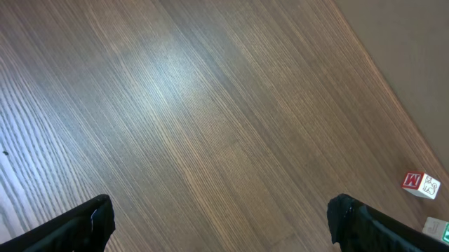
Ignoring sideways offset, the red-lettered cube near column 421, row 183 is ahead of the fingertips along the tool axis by 20.3 centimetres.
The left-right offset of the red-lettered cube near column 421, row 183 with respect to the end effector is 30.2 centimetres to the right.
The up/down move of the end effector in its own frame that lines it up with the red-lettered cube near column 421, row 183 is 16.0 centimetres down.
